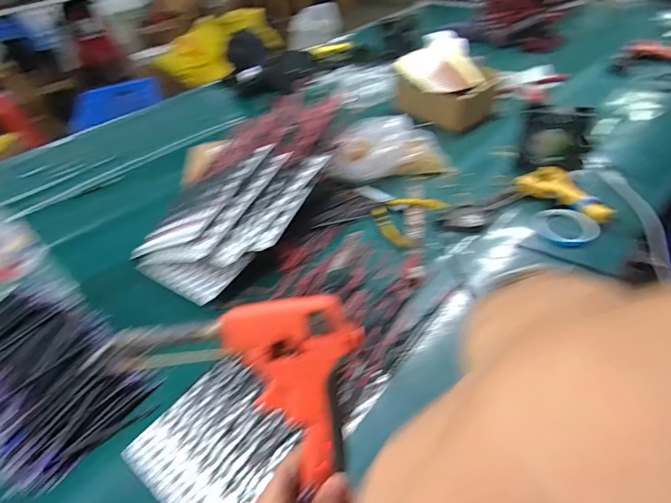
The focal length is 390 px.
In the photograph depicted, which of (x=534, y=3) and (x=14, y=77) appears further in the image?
(x=14, y=77)

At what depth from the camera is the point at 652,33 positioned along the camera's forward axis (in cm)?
125.3

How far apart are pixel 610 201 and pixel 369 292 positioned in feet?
1.631

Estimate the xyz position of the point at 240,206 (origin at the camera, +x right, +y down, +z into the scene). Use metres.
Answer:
(-0.145, -0.070, 0.599)

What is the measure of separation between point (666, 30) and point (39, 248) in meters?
1.790

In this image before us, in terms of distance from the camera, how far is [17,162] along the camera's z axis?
908 millimetres

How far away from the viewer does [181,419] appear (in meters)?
0.468

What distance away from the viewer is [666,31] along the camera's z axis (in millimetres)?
1217

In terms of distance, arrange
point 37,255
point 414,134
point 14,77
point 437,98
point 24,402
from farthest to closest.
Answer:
1. point 14,77
2. point 437,98
3. point 414,134
4. point 37,255
5. point 24,402

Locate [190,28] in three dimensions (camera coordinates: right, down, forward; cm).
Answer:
(-86.8, -134.2, 234.7)

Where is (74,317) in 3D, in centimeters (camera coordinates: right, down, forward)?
(-35.0, 8.9, 53.7)

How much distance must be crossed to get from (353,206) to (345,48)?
2.378ft

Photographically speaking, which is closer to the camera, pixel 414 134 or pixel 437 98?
pixel 414 134

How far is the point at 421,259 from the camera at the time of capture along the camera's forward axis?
1.936 ft

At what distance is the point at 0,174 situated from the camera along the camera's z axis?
87.0 cm

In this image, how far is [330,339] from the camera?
0.903 feet

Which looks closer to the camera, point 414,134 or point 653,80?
point 414,134

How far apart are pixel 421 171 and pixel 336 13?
2104mm

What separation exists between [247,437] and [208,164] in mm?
547

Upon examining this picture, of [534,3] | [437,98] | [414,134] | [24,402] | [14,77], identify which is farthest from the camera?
[14,77]

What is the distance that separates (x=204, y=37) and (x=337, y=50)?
1402 millimetres

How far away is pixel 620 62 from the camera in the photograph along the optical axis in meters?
0.979

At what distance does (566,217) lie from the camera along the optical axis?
630 millimetres
